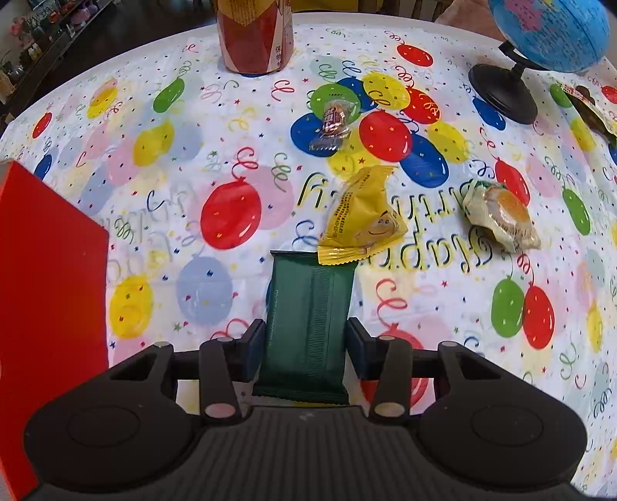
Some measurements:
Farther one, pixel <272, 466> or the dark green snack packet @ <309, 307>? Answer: dark green snack packet @ <309, 307>
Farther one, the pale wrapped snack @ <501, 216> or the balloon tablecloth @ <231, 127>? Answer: balloon tablecloth
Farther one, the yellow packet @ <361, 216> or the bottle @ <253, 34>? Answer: bottle
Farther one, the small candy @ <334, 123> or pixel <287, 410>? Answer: small candy @ <334, 123>
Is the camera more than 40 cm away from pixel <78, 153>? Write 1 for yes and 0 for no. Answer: 0
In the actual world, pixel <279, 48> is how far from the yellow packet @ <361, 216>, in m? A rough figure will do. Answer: 0.19
